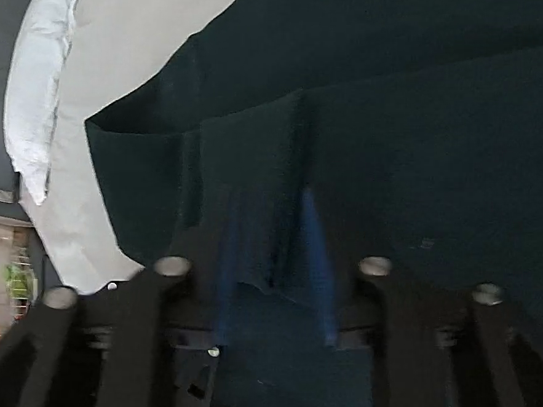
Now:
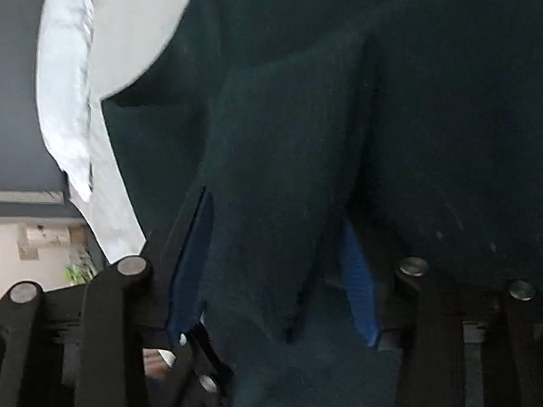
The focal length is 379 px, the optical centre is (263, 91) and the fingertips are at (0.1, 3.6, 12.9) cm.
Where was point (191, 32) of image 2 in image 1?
[176, 74]
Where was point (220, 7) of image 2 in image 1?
[203, 60]
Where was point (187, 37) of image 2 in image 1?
[173, 78]
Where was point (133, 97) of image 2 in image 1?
[122, 119]
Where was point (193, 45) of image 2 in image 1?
[176, 85]
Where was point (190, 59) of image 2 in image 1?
[173, 96]
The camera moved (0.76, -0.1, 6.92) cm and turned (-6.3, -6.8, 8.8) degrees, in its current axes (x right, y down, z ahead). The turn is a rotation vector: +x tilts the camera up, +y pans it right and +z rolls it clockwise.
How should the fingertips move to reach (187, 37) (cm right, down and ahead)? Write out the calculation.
In image 1: (173, 78)
Lens distortion: small
Corrected for the turn = (173, 78) rotated by (6.3, 6.8, -8.8) degrees = (215, 47)
Parallax in x = 215 - 187 = 28 px
Pixels from centre = 215 - 263 = -48 px
Depth = (focal length * move right - pixels from centre * move ahead) / parallax = (379 * 0.76 - (-48) * 6.92) / 28 = (288.04 - (-332.16)) / 28 = 620.2 / 28 = 22.2 cm
Right of the camera = (x - centre x) * depth / focal length = (187 - 263) * 22.2 / 379 = -4.5 cm
Down from the camera = (y - centre y) * depth / focal length = (37 - 91) * 22.2 / 379 = -3.2 cm
Offset = (right, down, depth) - fingertips = (-4.5, -3.2, 22.2) - (0.1, 3.6, 12.9) = (-4.6, -6.8, 9.3) cm
Between the fingers? no
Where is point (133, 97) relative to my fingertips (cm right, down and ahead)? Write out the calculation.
In image 1: (122, 119)
Lens distortion: too large to triangulate
Depth by eye ~ 25.4 cm
Right of the camera ~ -9.1 cm
Down from the camera ~ 0.4 cm
Offset = (right, down, depth) - fingertips = (-9.1, 0.4, 25.4) - (0.1, 3.6, 12.9) = (-9.2, -3.2, 12.5) cm
Between the fingers? no
